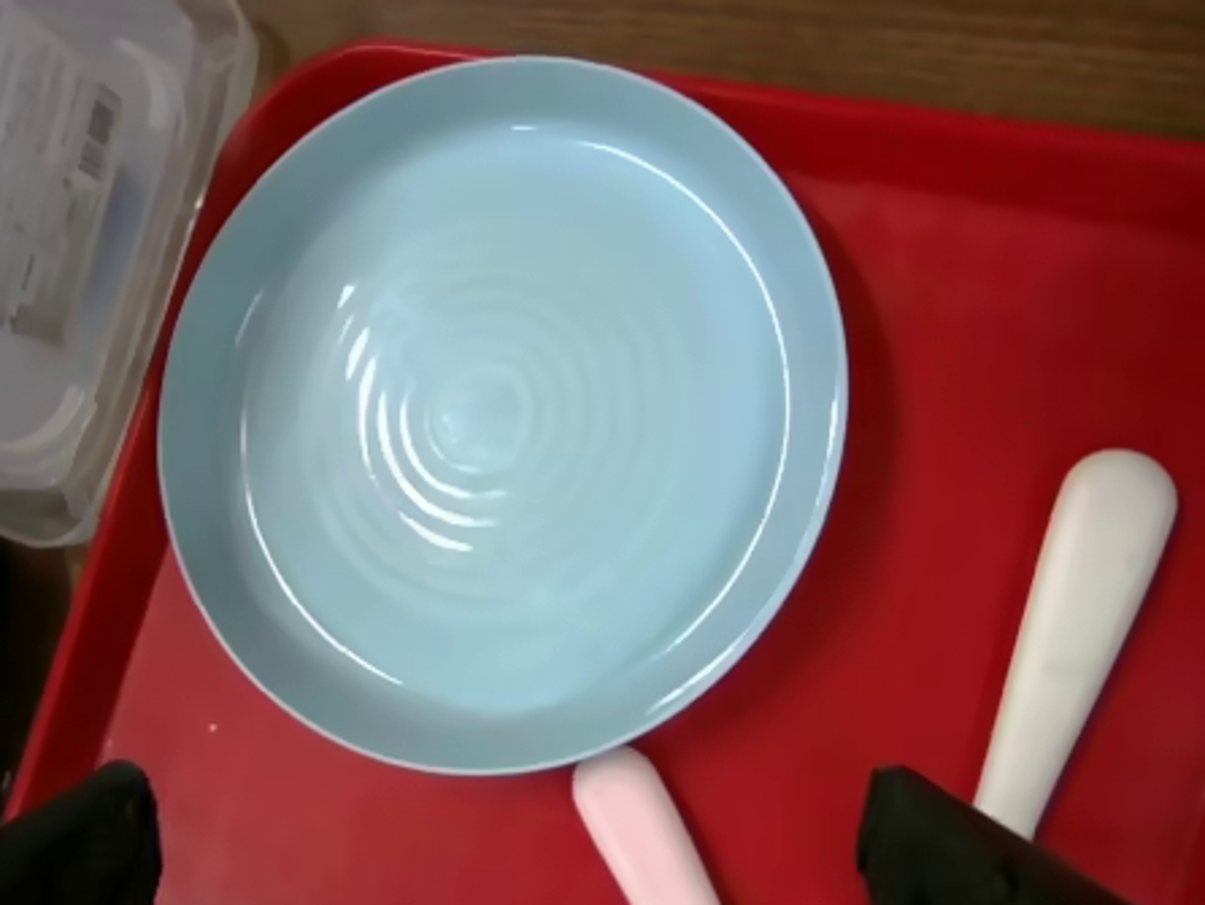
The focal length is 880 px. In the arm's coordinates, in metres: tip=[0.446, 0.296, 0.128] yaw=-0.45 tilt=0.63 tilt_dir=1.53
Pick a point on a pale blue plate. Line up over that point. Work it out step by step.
Pale blue plate: pixel (503, 406)
Going straight down, the gripper lands at: (646, 702)
Offset right in the picture ≈ -0.040 m
Offset up in the picture ≈ 0.076 m
Picture right, in the arm's axes = (cos(yaw), sin(yaw)) = (cos(-0.45), sin(-0.45)) = (0.900, -0.435)
Picture up, in the arm's axes = (-sin(yaw), cos(yaw)) = (0.435, 0.900)
Move = offset right × picture right + offset up × picture up = -0.040 × (0.900, -0.435) + 0.076 × (0.435, 0.900) = (-0.003, 0.086) m
New position = tip + move = (0.446, 0.296) + (-0.003, 0.086) = (0.443, 0.382) m
Length of the move = √((-0.003)² + 0.086²) = 0.086 m
Lined up before moving (within 0.02 m)? 0.086 ≥ 0.02, so no
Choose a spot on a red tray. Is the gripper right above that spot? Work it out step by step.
Red tray: pixel (1057, 244)
Going straight down, the gripper lands at: (646, 702)
Offset right in the picture ≈ 0.097 m
Offset up in the picture ≈ 0.108 m
Picture right, in the arm's axes = (cos(yaw), sin(yaw)) = (cos(-0.45), sin(-0.45)) = (0.900, -0.435)
Picture up, in the arm's axes = (-sin(yaw), cos(yaw)) = (0.435, 0.900)
Move = offset right × picture right + offset up × picture up = 0.097 × (0.900, -0.435) + 0.108 × (0.435, 0.900) = (0.134, 0.055) m
New position = tip + move = (0.446, 0.296) + (0.134, 0.055) = (0.580, 0.351) m
Length of the move = √(0.134² + 0.055²) = 0.145 m
Lined up (within 0.02 m)? 0.145 ≥ 0.02, so no
